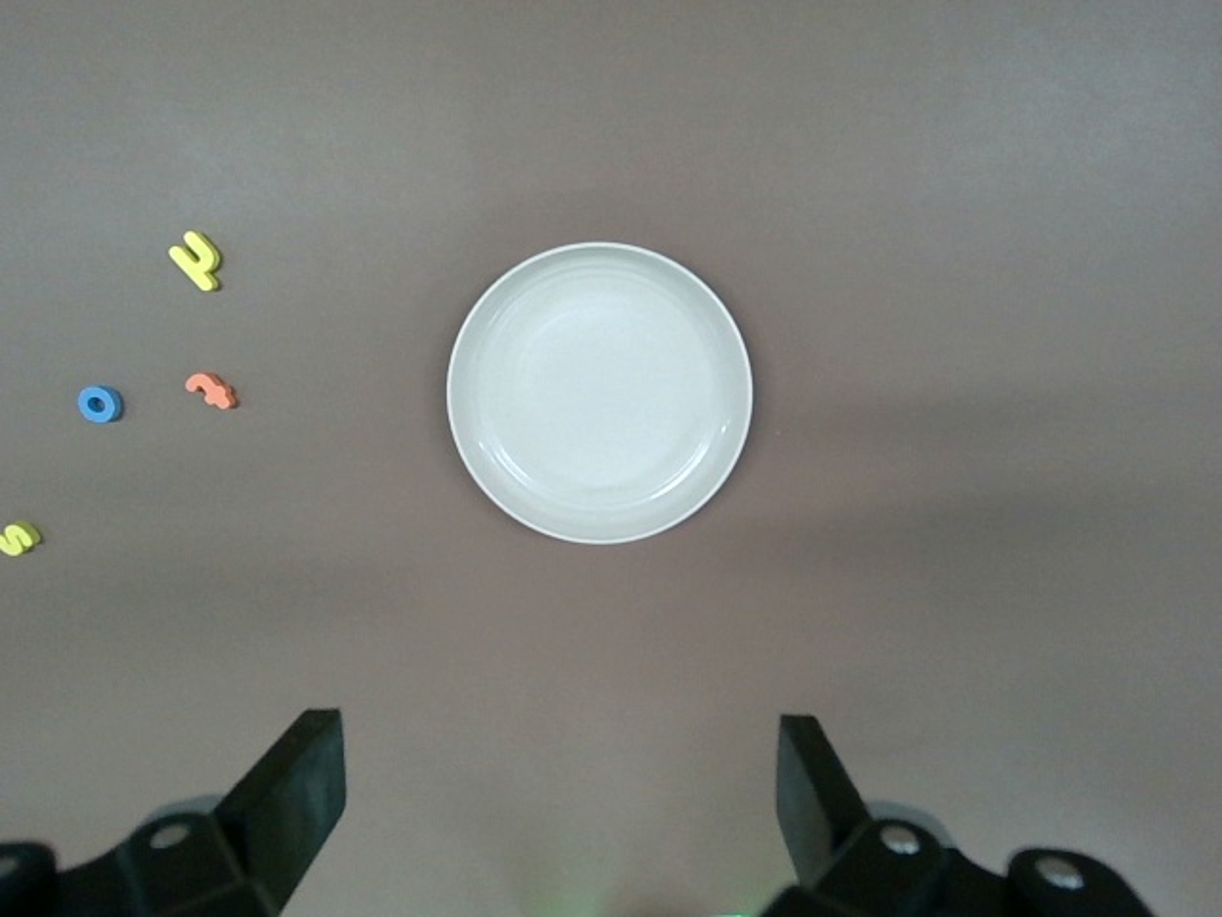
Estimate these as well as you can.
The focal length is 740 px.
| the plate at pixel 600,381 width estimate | 0.198 m |
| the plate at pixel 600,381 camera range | 0.497 m |
